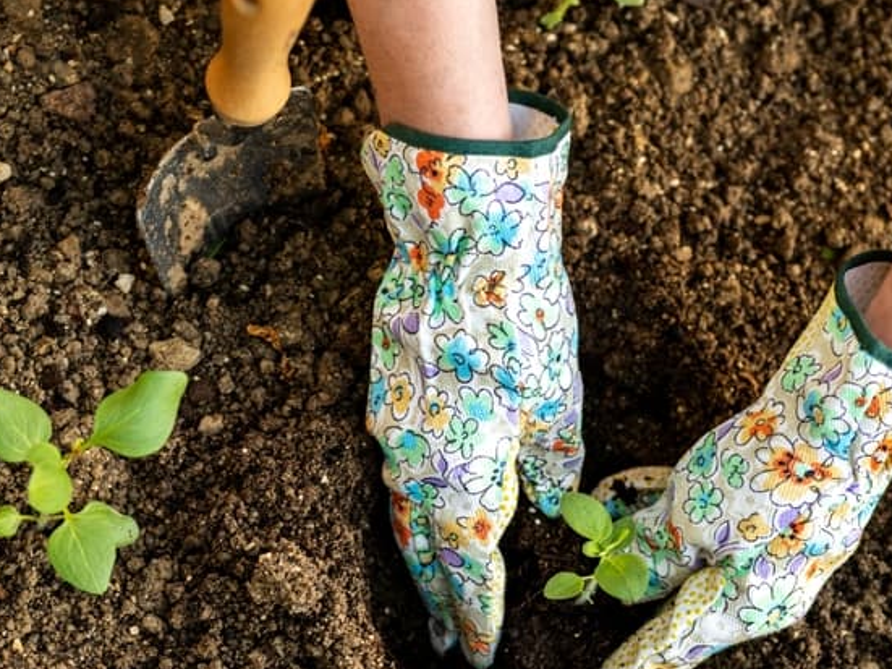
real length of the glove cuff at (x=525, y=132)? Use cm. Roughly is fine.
9 cm

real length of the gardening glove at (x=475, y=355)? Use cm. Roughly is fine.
25 cm

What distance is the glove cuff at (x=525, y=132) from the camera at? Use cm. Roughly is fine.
108 cm

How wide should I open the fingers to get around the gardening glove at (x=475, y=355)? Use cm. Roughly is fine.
9 cm

